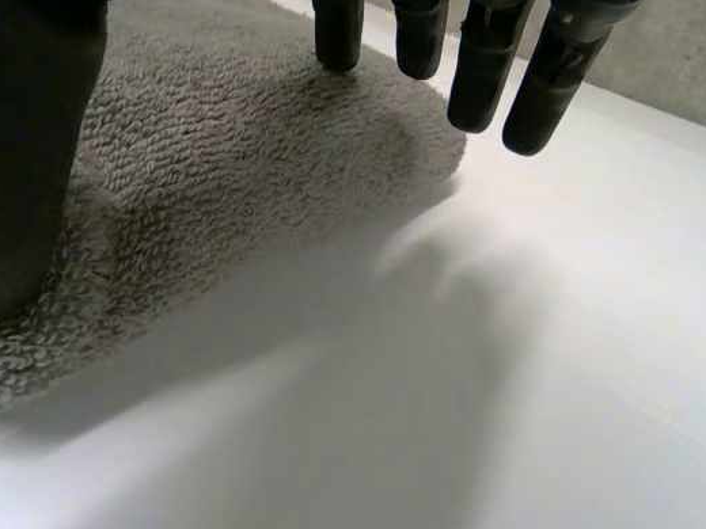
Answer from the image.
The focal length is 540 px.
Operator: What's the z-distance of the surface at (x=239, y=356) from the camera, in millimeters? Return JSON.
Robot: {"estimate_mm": 175}
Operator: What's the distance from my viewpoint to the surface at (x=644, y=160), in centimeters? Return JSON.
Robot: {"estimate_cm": 41.6}
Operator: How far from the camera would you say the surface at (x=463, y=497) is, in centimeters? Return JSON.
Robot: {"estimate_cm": 15.9}
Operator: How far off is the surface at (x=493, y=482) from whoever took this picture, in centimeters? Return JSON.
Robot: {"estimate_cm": 16.5}
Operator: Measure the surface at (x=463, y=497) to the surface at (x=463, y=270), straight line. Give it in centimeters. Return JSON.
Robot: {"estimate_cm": 10.4}
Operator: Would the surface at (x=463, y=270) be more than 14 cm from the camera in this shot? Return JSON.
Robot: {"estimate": true}
